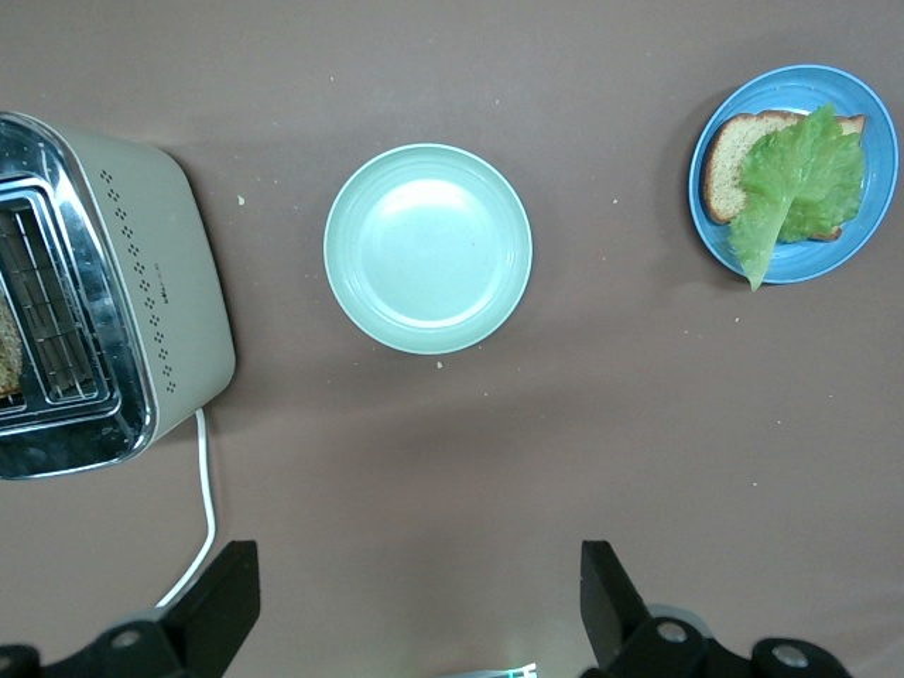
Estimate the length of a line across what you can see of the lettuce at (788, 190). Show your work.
True span ≈ 14.4 cm
Endpoints: (729, 235), (859, 138)
Span in the image = √((859 − 729)² + (235 − 138)²) = 162 px
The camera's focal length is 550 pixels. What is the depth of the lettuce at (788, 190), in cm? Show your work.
Depth = focal length × true span ÷ span in the image = 550 × 14.4 ÷ 162 = 48.9 cm
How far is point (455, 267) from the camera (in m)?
0.542
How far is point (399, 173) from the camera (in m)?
0.514
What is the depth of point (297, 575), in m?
0.625
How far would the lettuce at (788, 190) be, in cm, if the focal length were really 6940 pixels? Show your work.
Depth = focal length × true span ÷ span in the image = 6940 × 14.4 ÷ 162 = 616.9 cm
